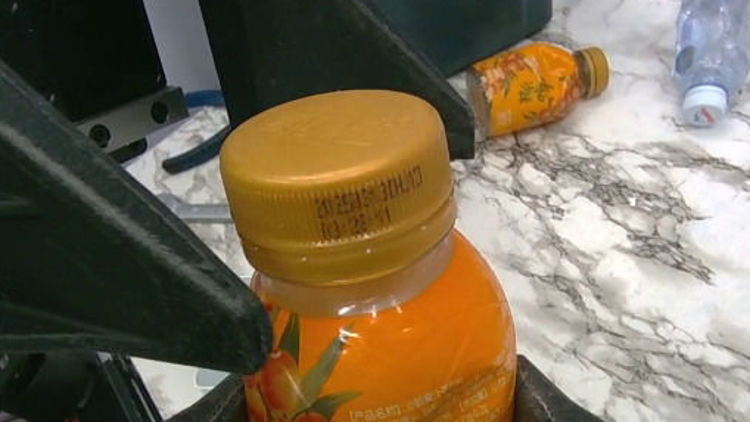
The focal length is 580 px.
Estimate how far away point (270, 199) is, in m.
0.087
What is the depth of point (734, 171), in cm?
44.8
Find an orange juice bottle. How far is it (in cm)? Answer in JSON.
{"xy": [379, 399], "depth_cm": 9.9}
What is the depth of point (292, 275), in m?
0.094
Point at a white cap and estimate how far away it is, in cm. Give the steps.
Location: (703, 101)
Edge pixels: (705, 84), (705, 126)
Span in pixels = 126 - 84 = 42 px
Real span: about 3.2 cm
Depth = focal length * real span / span in pixels = 580 * 3.2 / 42 = 44.2 cm
